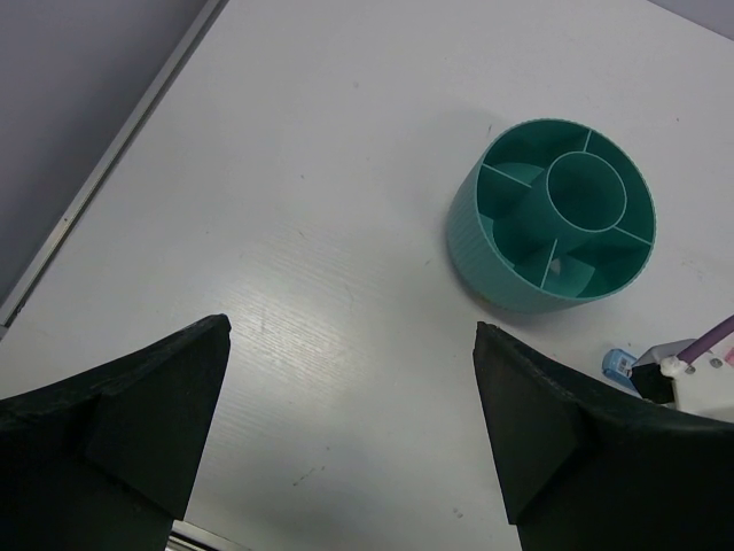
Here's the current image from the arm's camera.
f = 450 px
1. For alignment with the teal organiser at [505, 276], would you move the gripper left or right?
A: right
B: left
A: right
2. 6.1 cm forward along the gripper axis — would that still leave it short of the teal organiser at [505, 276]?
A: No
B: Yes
B: Yes
